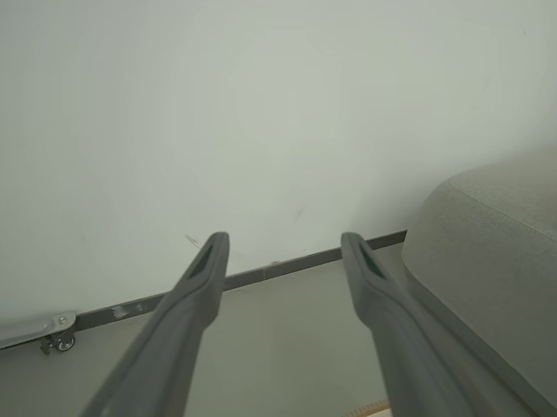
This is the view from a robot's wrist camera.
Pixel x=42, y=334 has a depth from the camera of 60.6 cm.
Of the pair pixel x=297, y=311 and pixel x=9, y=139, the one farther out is pixel x=297, y=311.
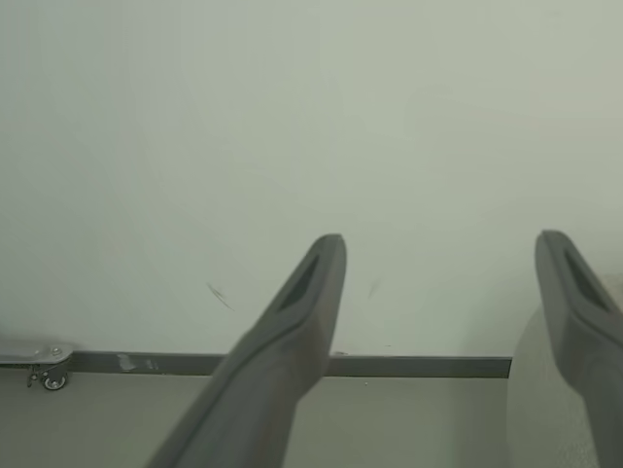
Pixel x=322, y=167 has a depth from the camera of 74.6 cm.
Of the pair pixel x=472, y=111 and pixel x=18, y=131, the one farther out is pixel x=18, y=131.
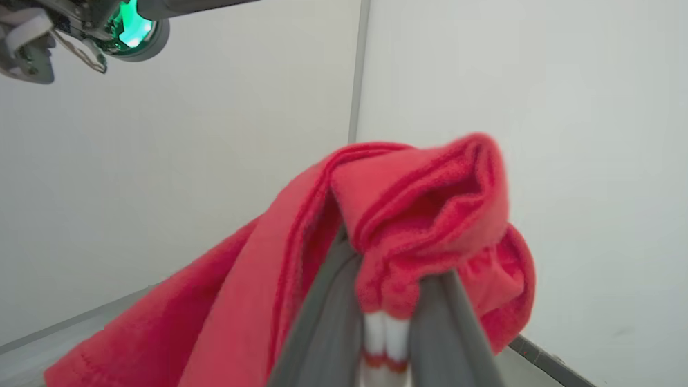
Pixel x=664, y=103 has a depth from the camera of 48.6 cm.
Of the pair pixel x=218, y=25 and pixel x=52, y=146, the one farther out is pixel x=218, y=25.
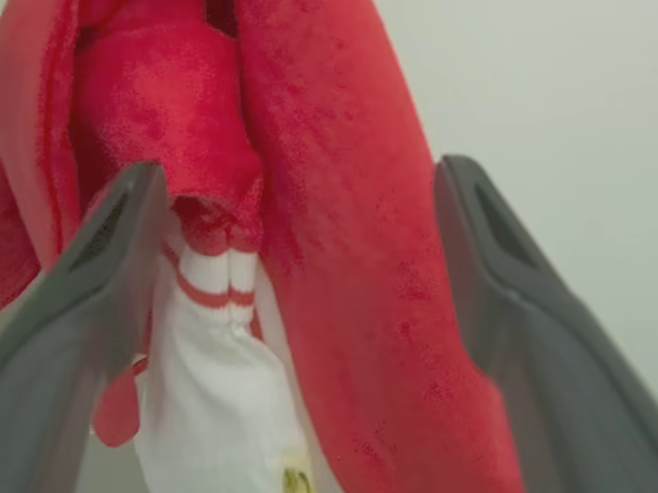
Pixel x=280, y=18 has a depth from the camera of 12.6 cm.
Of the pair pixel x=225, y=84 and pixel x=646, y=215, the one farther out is pixel x=646, y=215.
